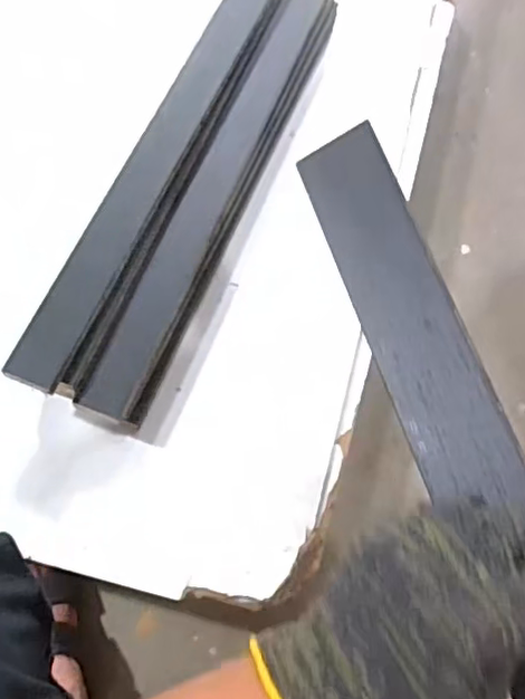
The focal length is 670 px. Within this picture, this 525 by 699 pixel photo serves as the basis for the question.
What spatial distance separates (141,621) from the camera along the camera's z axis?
754 mm

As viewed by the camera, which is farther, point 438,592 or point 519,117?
point 519,117

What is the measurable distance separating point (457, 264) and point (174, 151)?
48.6 centimetres

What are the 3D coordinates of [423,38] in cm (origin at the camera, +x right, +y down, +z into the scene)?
(24.5, -46.5, 109.4)

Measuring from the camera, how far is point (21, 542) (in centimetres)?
66.9

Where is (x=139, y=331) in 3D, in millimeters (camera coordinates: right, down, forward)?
(-134, -17, 742)

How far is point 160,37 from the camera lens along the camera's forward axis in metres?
1.083

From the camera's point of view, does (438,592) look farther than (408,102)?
No

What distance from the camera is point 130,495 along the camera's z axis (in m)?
0.712

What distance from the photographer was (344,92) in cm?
101.2

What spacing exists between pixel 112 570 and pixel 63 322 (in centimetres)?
25.9

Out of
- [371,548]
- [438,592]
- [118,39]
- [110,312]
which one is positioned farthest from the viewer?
[118,39]

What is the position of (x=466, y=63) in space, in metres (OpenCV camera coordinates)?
(0.367, -0.508, 1.292)

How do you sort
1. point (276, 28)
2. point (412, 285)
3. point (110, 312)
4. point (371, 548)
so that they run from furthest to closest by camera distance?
point (276, 28) → point (110, 312) → point (412, 285) → point (371, 548)

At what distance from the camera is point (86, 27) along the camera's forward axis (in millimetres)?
1072

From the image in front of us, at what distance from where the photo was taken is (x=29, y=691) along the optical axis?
310 millimetres

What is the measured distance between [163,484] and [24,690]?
415 millimetres

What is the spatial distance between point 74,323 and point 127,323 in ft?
0.201

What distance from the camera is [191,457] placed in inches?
29.75

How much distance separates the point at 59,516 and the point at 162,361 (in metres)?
0.203

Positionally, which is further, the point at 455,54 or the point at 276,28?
the point at 455,54

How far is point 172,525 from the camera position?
0.705 m

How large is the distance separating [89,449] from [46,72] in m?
0.590
